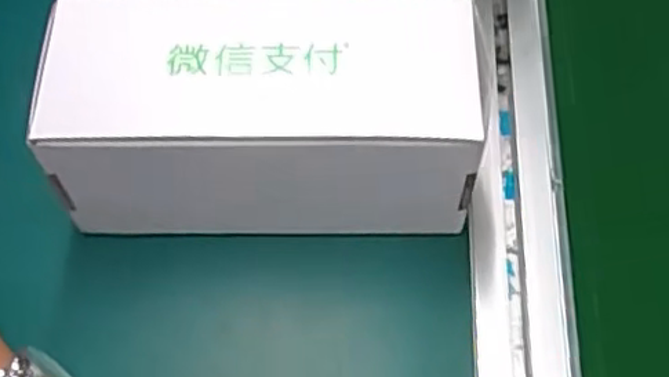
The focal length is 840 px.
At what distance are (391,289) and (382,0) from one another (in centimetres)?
13.1

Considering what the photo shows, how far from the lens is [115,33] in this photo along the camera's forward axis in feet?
1.165

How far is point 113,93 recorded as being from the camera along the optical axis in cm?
33.7

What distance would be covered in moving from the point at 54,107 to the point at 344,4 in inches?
5.01

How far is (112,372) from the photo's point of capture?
37.6 cm

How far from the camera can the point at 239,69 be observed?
344 millimetres

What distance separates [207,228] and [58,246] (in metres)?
0.074

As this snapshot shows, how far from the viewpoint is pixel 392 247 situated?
0.401 metres

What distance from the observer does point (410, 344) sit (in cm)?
38.0

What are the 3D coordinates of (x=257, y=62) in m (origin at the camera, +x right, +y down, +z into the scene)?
(-0.032, -0.051, 0.344)

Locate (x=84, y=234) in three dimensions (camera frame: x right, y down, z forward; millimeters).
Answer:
(-121, 22, 405)

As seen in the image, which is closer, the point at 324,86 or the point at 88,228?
the point at 324,86

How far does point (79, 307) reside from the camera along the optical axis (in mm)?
390

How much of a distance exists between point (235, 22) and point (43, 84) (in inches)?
3.27

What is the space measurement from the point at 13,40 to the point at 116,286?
0.176 metres

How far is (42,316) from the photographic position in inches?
15.21

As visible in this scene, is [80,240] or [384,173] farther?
[80,240]

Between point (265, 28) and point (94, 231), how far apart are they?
0.442 ft

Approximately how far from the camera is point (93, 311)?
0.389 meters

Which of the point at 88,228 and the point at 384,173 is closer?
the point at 384,173

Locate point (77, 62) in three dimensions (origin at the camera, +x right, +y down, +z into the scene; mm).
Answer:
(-107, -52, 348)
